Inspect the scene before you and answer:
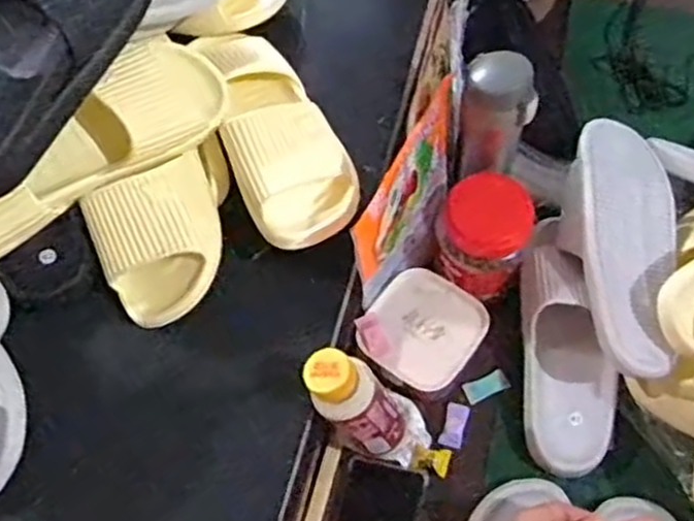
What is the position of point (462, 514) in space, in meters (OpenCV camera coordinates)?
(0.111, 0.244, 0.697)

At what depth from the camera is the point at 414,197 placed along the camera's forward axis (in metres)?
0.702

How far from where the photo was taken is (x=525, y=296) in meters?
0.749

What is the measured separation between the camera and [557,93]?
0.874 m

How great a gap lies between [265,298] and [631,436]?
15.40 inches

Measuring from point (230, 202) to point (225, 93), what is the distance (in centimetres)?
10.4

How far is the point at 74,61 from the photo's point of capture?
1.957 feet

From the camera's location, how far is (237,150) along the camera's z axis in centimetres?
68.7

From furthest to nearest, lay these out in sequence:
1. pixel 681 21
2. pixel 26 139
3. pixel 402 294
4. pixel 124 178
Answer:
1. pixel 681 21
2. pixel 402 294
3. pixel 124 178
4. pixel 26 139

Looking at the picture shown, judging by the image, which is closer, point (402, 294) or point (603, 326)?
point (603, 326)

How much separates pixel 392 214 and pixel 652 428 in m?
0.340

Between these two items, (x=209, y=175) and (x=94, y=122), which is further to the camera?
(x=209, y=175)

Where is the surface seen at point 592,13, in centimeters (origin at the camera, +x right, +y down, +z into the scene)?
(33.4, -33.6, 97.9)

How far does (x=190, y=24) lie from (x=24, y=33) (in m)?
0.247

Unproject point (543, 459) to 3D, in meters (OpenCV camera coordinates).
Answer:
(0.194, 0.196, 0.707)

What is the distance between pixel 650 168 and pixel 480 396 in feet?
0.978

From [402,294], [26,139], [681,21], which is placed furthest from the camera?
[681,21]

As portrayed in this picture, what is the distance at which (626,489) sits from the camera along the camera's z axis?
716 mm

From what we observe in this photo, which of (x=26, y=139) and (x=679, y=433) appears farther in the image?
(x=679, y=433)

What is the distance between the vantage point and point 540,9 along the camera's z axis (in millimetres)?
983

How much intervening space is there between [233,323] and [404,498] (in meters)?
0.236

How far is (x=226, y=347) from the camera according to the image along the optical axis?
0.697 meters

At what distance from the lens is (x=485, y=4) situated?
873 mm
